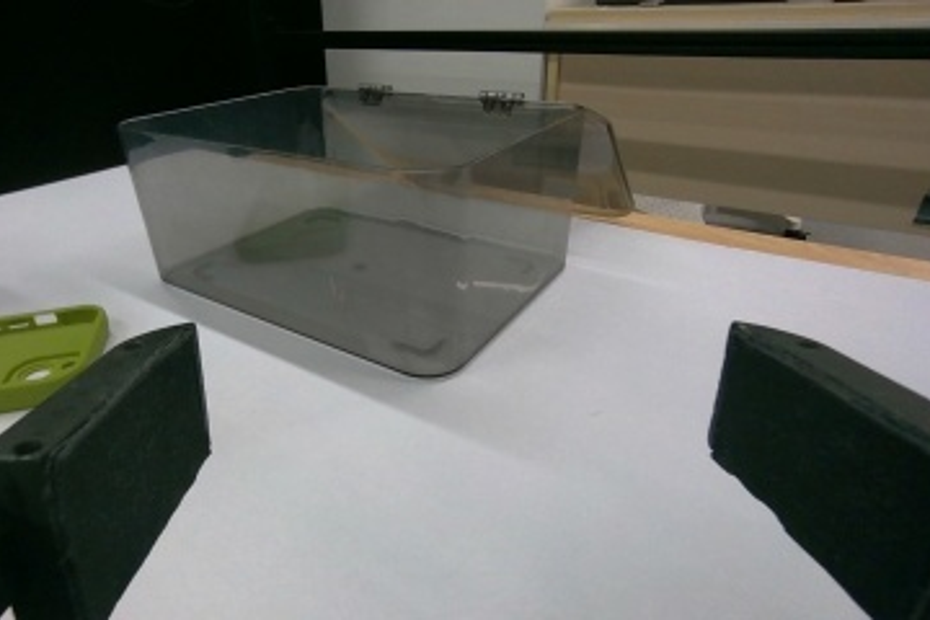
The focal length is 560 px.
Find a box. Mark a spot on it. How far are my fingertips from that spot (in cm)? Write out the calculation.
Where the fingertips would meet: at (453, 342), depth ≈ 11.2 cm
Box: at (355, 213), depth ≈ 23.5 cm
Forward = object depth − fingertip depth = 23.5 − 11.2 = 12.3 cm
Right of the fingertips ≈ -3.2 cm
Down from the fingertips ≈ -4.7 cm
Total distance = √(forward² + right² + down²) = √(12.3² + (-3.2)² + (-4.7)²) = 13.6 cm
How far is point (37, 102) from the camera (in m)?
1.251
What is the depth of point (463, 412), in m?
0.237
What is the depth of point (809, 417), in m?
0.075
